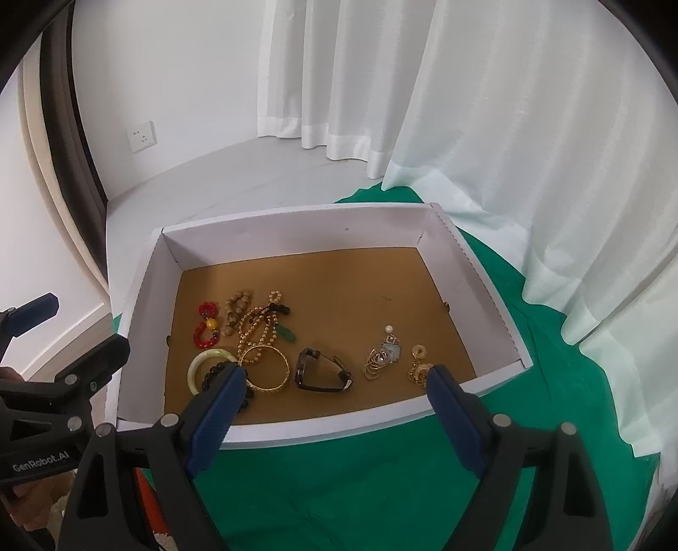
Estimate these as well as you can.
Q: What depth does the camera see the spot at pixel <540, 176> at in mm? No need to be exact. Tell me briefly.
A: 349 mm or so.
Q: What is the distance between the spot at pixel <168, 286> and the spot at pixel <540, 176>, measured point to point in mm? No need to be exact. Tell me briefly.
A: About 698 mm, straight-line.
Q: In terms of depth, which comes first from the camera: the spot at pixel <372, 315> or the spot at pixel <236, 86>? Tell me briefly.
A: The spot at pixel <372, 315> is closest.
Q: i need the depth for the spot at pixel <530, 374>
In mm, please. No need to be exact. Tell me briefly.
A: 337 mm or so.
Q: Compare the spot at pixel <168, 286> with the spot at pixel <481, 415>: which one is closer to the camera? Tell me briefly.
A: The spot at pixel <481, 415> is nearer.
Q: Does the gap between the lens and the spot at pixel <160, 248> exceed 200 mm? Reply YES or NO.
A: YES.
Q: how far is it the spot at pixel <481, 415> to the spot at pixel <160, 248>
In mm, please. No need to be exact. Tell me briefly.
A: Looks like 426 mm.
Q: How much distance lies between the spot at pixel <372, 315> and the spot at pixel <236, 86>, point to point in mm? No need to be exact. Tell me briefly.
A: approx 887 mm
